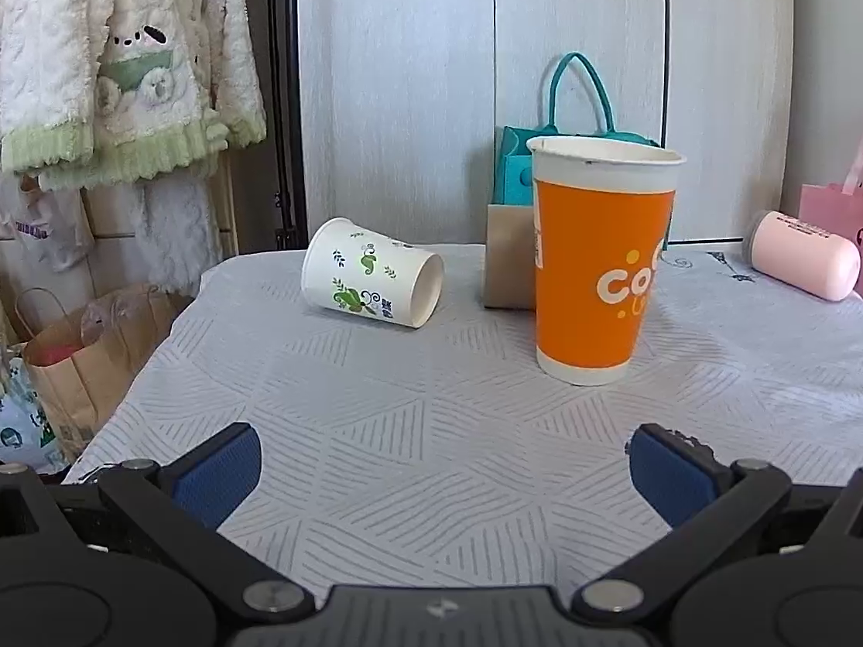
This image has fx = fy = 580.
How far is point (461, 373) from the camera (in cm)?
33.8
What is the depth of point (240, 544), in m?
0.204
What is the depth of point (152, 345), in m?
0.953
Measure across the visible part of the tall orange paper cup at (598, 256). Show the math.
Physical size: about 14.9 cm
Edge pixels: (590, 385), (606, 138)
Size in the image = sqrt((606 - 590)^2 + (385 - 138)^2) = 248 px
